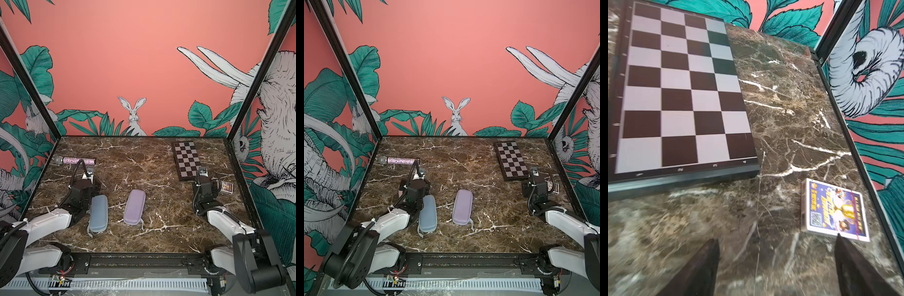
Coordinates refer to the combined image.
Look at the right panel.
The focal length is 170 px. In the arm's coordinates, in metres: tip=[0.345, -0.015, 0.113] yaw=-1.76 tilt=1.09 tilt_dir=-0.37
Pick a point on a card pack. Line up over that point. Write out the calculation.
Card pack: pixel (835, 210)
Where the gripper would land: (743, 257)
Offset right in the picture ~ 0.107 m
Offset up in the picture ~ 0.050 m
Picture right, in the arm's axes = (cos(yaw), sin(yaw)) = (cos(-1.76), sin(-1.76)) = (-0.188, -0.982)
Picture up, in the arm's axes = (-sin(yaw), cos(yaw)) = (0.982, -0.188)
Move = offset right * picture right + offset up * picture up = 0.107 * (-0.188, -0.982) + 0.050 * (0.982, -0.188) = (0.029, -0.114) m
Goal = tip + move = (0.345, -0.015) + (0.029, -0.114) = (0.374, -0.129) m
Length of the move = sqrt(0.029**2 + (-0.114)**2) = 0.118 m
Lined up before moving (within 0.02 m)? 0.118 >= 0.02, so no
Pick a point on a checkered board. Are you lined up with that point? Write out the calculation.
Checkered board: pixel (683, 97)
Where the gripper would land: (743, 257)
Offset right in the picture ~ -0.095 m
Offset up in the picture ~ 0.143 m
Picture right, in the arm's axes = (cos(yaw), sin(yaw)) = (cos(-1.76), sin(-1.76)) = (-0.188, -0.982)
Picture up, in the arm's axes = (-sin(yaw), cos(yaw)) = (0.982, -0.188)
Move = offset right * picture right + offset up * picture up = -0.095 * (-0.188, -0.982) + 0.143 * (0.982, -0.188) = (0.158, 0.066) m
Goal = tip + move = (0.345, -0.015) + (0.158, 0.066) = (0.503, 0.051) m
Length of the move = sqrt(0.158**2 + 0.066**2) = 0.171 m
Lined up (within 0.02 m)? 0.171 >= 0.02, so no
